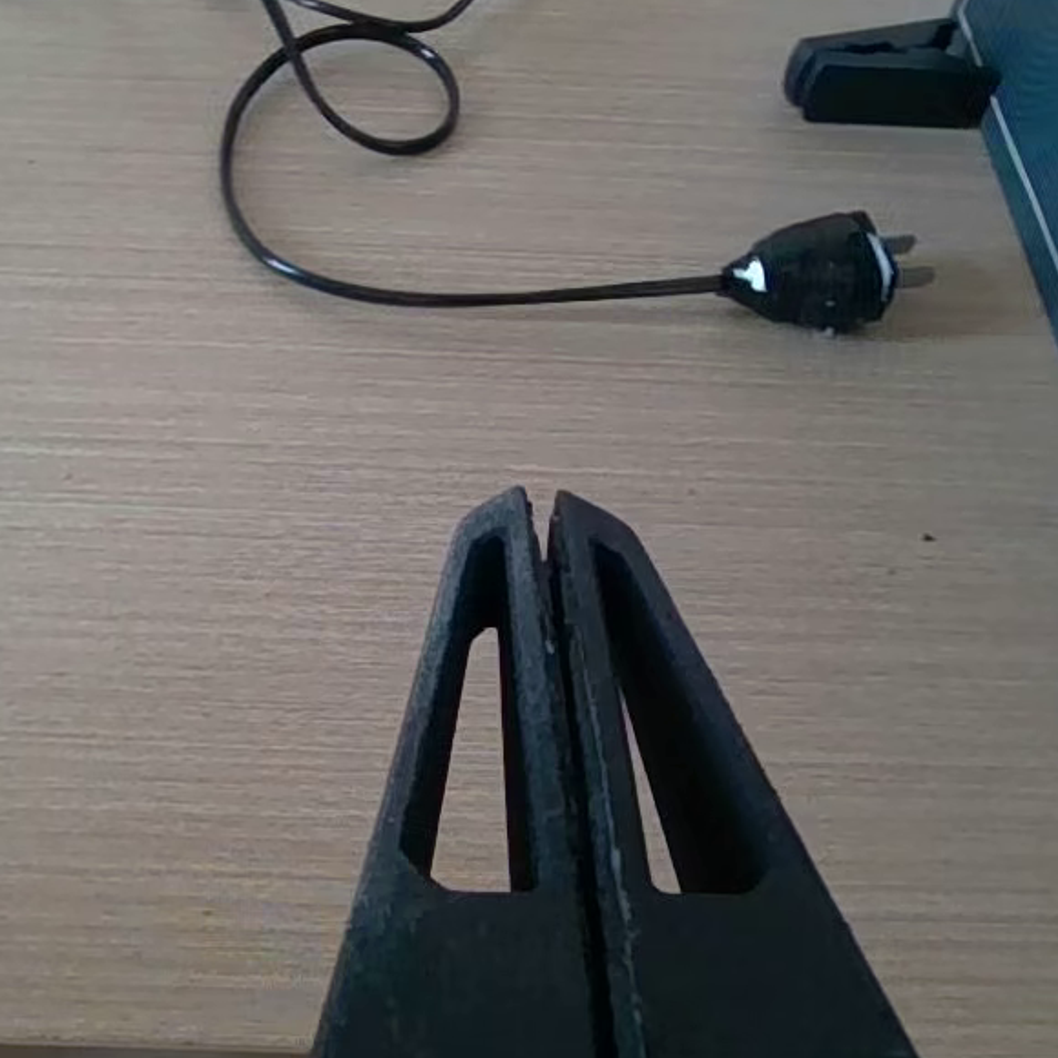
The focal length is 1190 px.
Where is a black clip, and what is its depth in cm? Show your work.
Position in the image: (871, 77)
Endpoints: (787, 73), (996, 73)
Size in pixels = 996 - 787 = 209 px
Actual size ≈ 6.3 cm
Distance = focal length · actual size / size in pixels = 1190 · 6.3 / 209 = 35.9 cm
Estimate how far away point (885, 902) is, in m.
0.241
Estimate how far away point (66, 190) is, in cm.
34.6
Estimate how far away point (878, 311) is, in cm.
31.5
